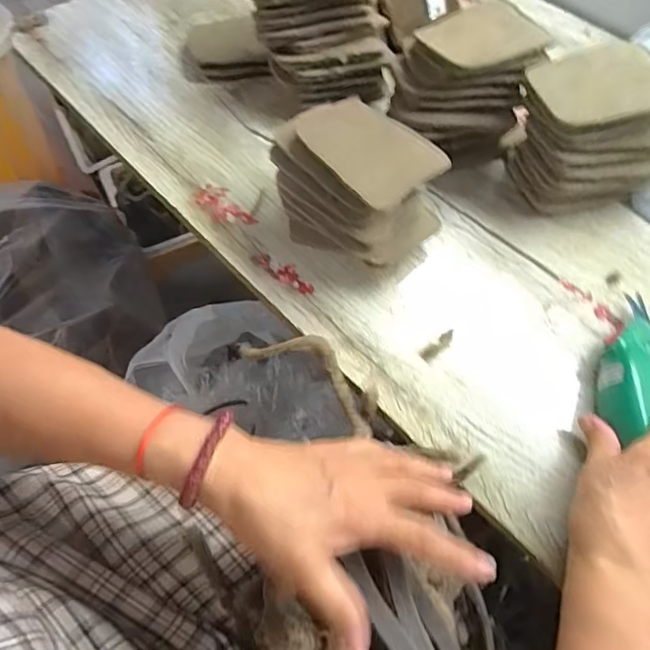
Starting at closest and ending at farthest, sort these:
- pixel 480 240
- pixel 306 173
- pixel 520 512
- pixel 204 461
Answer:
pixel 204 461
pixel 520 512
pixel 306 173
pixel 480 240

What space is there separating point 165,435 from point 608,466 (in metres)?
0.286

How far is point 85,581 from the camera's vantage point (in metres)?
0.324

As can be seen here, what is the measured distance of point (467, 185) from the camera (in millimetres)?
546

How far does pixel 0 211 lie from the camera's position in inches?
29.83

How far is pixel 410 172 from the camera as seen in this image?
384 mm

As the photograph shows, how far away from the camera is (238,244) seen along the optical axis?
0.471 metres

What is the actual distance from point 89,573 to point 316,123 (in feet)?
1.268

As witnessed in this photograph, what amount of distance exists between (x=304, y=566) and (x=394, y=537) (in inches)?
2.14

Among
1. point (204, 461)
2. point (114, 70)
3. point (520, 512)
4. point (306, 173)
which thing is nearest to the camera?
point (204, 461)

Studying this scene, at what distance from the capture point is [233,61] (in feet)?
1.926

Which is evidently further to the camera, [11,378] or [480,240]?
[480,240]

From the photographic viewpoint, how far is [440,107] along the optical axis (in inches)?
18.88

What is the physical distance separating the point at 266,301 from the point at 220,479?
0.213 metres

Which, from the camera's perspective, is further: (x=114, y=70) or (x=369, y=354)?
(x=114, y=70)

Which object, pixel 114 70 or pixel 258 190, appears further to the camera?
pixel 114 70

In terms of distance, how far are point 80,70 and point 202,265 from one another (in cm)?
41.2

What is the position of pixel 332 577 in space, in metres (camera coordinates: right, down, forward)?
(0.004, 0.132, 0.256)

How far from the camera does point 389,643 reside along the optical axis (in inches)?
10.88

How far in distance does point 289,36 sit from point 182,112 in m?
0.150

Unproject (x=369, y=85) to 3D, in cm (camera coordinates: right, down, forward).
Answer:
(4.8, -26.6, 55.0)

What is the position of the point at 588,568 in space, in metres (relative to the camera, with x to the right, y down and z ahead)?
(0.152, 0.141, 0.291)

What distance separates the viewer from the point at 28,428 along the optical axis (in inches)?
10.73
